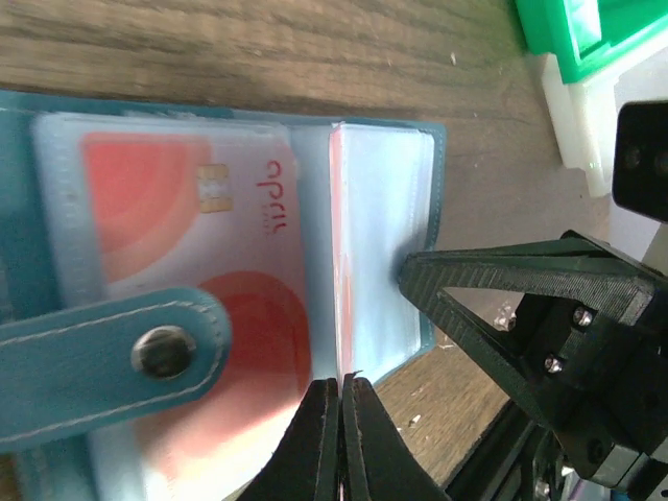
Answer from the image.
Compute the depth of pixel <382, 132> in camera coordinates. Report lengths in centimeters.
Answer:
14.6 centimeters
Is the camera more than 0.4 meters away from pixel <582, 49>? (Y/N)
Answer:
N
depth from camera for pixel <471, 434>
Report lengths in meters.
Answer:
0.252 meters
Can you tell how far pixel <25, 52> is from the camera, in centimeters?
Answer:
7.9 centimeters
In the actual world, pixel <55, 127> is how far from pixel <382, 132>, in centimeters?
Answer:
10.1 centimeters
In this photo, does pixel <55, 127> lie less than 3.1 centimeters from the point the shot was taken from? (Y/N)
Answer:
N
